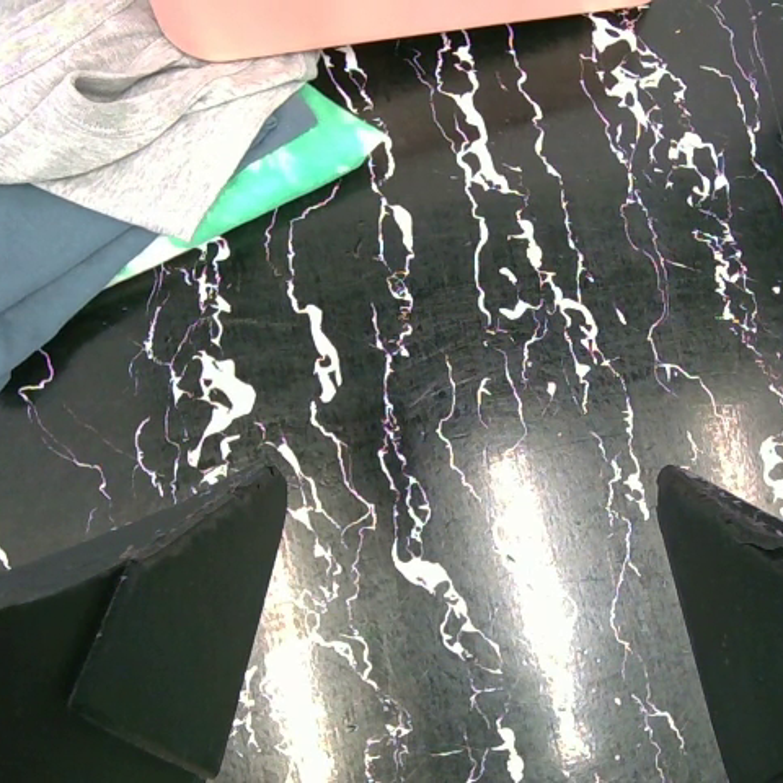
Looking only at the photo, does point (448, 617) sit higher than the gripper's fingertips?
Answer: no
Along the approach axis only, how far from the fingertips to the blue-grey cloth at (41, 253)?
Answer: 15.0 cm
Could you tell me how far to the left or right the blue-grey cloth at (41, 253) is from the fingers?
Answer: 19.9 cm left
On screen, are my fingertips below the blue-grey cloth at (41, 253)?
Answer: yes
